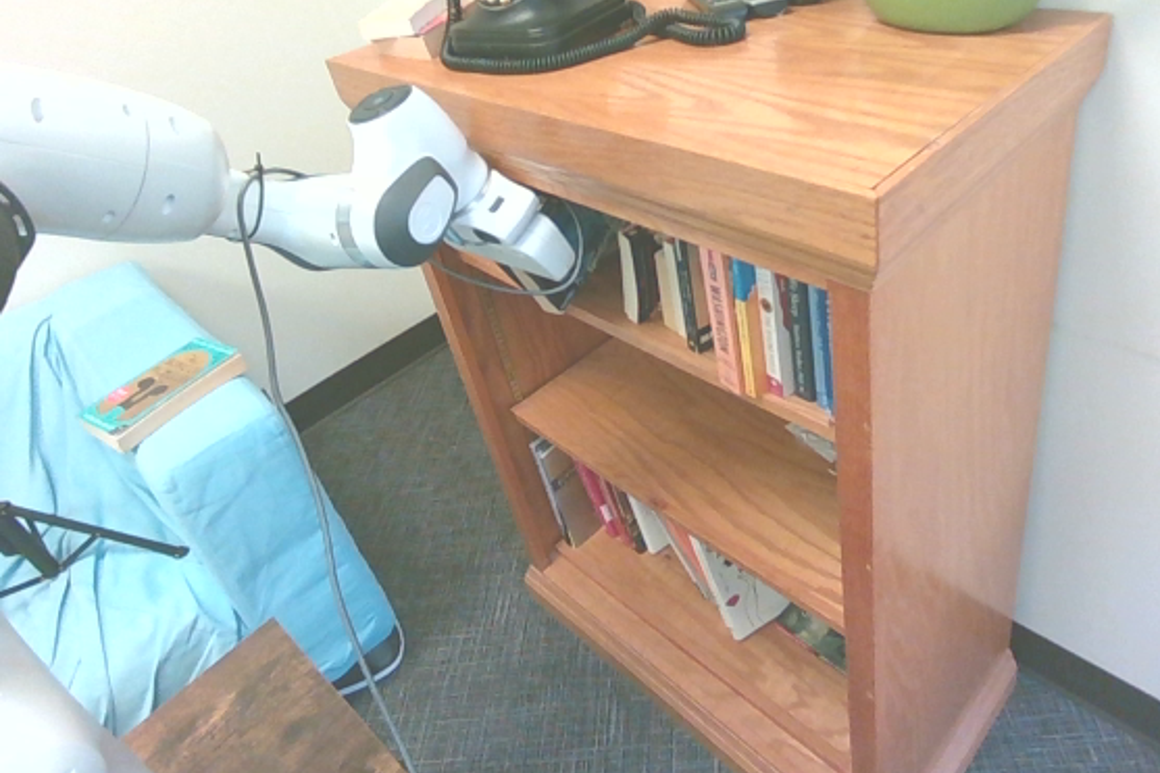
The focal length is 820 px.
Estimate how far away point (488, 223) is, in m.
0.851
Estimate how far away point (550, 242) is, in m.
0.877
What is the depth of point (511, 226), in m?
0.846
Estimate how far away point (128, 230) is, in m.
0.562
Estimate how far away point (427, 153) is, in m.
0.790
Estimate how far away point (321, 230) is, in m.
0.776
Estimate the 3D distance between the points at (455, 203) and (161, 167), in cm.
28.2
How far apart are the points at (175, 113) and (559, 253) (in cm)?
39.6
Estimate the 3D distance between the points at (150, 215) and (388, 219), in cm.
20.9
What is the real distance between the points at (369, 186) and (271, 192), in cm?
9.9
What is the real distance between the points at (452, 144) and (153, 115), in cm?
29.3
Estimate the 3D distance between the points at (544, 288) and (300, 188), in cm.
29.8
